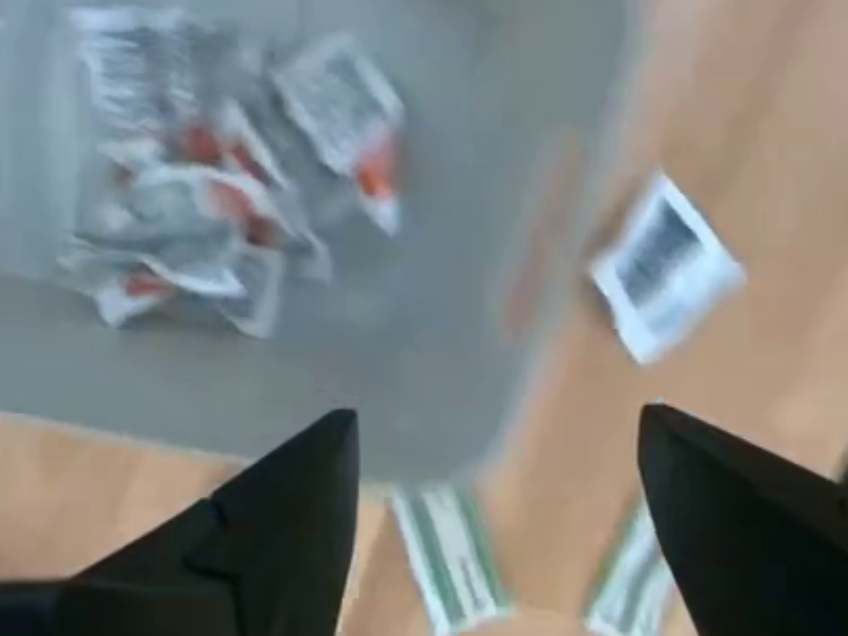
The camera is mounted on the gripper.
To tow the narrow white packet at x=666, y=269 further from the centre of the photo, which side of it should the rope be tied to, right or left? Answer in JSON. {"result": "right"}
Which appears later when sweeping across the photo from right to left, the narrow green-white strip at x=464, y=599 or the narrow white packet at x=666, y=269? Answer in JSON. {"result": "the narrow green-white strip"}
